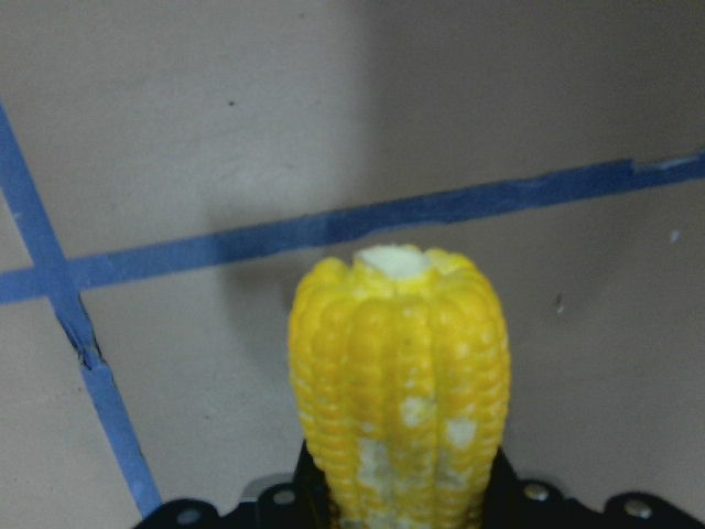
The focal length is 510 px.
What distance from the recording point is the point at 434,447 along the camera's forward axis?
0.118m

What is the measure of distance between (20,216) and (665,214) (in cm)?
20.8

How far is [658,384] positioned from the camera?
195mm

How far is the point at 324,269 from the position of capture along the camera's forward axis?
134 mm

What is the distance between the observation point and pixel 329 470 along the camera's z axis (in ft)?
0.405

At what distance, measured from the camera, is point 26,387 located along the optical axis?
6.94 inches

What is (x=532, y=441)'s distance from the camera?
192 millimetres

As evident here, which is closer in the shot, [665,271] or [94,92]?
[94,92]

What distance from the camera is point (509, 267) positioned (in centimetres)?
17.2

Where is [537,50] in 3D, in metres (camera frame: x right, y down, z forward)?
(0.053, -0.064, 0.152)

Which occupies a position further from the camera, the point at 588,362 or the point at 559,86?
the point at 588,362

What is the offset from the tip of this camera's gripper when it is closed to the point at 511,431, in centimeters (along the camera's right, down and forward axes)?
(4.6, 0.5, 3.1)

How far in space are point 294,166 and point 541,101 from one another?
0.079 meters

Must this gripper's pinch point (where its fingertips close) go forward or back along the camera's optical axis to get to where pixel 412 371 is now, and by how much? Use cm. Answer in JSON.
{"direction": "back", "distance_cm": 4.8}

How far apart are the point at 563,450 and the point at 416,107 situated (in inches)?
5.51

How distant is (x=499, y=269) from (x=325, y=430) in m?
0.085

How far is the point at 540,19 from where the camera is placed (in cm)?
14.9

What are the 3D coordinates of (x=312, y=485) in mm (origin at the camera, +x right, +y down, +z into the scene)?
(-11, 52, 119)

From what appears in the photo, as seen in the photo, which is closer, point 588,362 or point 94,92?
point 94,92

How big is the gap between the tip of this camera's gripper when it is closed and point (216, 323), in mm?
73

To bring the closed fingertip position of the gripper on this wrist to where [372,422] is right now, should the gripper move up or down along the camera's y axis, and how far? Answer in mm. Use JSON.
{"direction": "up", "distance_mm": 22}

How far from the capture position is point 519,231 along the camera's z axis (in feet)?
0.554

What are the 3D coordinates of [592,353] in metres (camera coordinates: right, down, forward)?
(0.085, 0.032, 0.184)

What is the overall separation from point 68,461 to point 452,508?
145 mm
